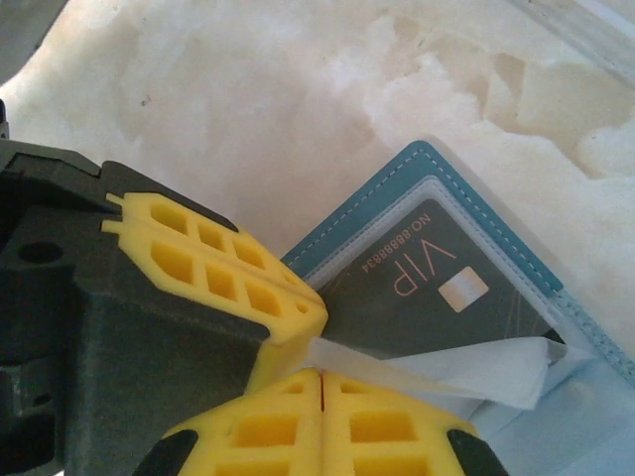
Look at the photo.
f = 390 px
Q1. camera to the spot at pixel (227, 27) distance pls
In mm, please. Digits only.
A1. 157

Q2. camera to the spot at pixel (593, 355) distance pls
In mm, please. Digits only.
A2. 98

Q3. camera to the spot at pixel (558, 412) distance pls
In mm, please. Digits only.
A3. 99

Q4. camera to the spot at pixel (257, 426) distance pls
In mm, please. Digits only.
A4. 71

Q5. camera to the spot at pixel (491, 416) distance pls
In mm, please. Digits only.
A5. 106

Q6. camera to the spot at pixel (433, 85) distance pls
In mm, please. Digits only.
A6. 125

